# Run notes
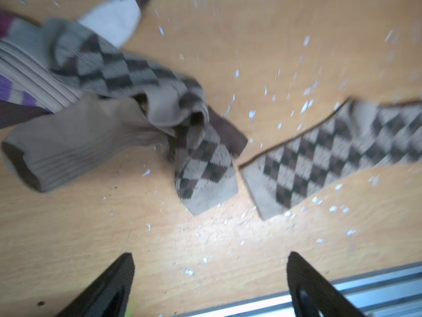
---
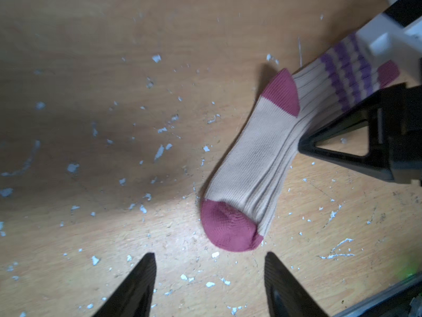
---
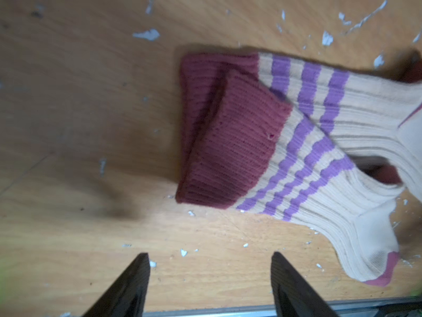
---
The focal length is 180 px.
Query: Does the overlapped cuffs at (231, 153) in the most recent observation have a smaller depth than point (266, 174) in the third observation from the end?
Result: yes
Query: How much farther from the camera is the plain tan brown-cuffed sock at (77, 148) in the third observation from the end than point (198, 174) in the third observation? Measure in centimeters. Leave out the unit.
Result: 11
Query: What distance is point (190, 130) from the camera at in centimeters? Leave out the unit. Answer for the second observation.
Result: 17
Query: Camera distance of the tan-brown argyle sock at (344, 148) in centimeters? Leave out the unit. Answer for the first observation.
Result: 26
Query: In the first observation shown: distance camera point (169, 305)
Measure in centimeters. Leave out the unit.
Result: 24
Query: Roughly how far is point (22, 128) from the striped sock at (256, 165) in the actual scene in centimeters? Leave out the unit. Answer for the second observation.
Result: 21
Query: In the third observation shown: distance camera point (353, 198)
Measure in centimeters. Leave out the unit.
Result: 17
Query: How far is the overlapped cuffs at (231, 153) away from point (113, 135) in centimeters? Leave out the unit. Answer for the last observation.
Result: 7
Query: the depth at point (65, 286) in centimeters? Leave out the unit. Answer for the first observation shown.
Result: 22
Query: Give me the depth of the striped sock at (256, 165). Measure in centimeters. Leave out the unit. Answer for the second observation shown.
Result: 19
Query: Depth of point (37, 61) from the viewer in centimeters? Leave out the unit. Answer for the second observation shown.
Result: 13
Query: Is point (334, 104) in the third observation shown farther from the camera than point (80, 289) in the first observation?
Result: no
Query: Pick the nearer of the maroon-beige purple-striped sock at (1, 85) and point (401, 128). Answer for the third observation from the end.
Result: maroon-beige purple-striped sock at (1, 85)
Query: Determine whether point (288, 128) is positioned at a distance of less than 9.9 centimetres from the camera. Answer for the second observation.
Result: no
